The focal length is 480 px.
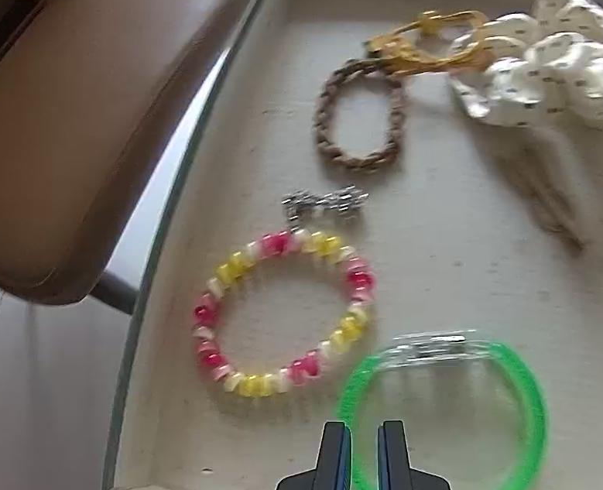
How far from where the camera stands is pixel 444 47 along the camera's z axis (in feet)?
0.74

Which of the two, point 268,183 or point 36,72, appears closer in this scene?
point 268,183

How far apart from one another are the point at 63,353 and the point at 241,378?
2.671 ft

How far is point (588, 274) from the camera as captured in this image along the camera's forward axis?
173 millimetres

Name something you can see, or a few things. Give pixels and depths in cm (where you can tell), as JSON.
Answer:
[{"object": "green bangle", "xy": [525, 405]}, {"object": "shallow tray", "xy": [176, 279], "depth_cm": 18.7}, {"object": "white dotted scrunchie", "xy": [563, 70], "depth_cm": 15.5}, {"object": "brown braided band", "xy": [362, 125]}, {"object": "small silver clip", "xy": [323, 202], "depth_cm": 20.0}, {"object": "tan bow clip", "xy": [548, 194], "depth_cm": 18.7}]

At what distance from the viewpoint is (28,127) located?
44.3 centimetres

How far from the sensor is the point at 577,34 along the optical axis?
0.525 feet

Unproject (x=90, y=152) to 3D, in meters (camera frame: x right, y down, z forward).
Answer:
(-0.197, -0.090, 0.410)

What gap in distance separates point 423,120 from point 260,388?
0.14 meters

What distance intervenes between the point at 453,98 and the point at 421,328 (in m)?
0.11

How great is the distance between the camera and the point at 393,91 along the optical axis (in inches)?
8.46

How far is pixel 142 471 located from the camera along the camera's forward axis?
0.17 meters

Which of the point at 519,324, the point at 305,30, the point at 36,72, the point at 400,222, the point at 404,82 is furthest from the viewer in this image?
the point at 36,72

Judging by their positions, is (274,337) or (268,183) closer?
(274,337)

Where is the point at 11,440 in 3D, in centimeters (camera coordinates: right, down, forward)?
(-61.6, 36.7, 79.5)

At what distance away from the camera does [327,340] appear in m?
0.17

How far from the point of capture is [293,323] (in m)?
0.19

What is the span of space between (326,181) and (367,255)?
3.9 cm
